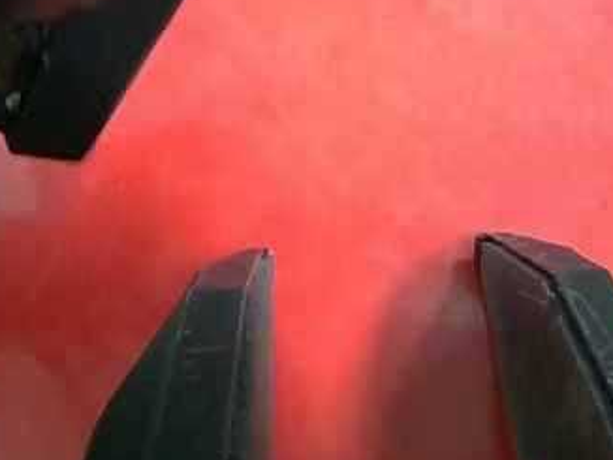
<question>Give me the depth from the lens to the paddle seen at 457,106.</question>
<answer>11.8 centimeters</answer>
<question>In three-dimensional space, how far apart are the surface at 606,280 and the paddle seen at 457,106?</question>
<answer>4.7 centimeters</answer>
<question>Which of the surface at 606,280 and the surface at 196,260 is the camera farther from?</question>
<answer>the surface at 196,260</answer>
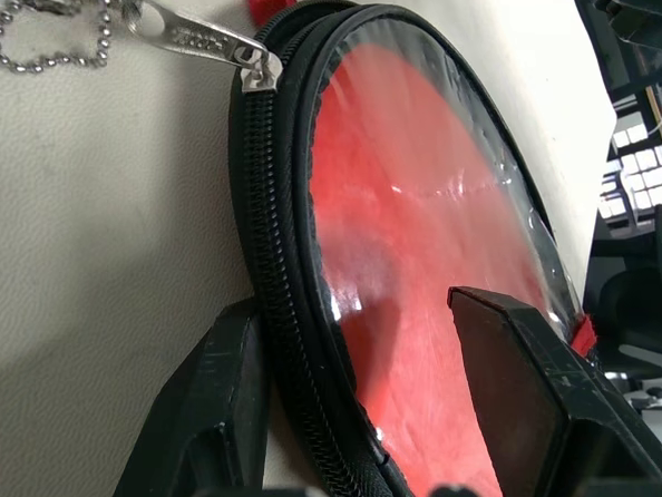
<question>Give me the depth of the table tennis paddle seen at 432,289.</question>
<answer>13.7 centimeters</answer>
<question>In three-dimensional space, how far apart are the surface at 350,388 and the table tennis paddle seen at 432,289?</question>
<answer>6.1 centimeters</answer>
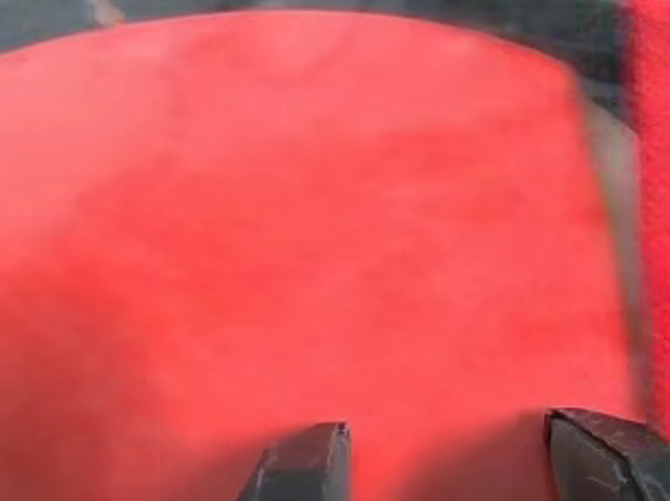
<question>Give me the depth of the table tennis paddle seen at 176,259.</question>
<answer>12.1 centimeters</answer>
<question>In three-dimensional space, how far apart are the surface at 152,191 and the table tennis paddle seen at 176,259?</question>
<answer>1.2 centimeters</answer>
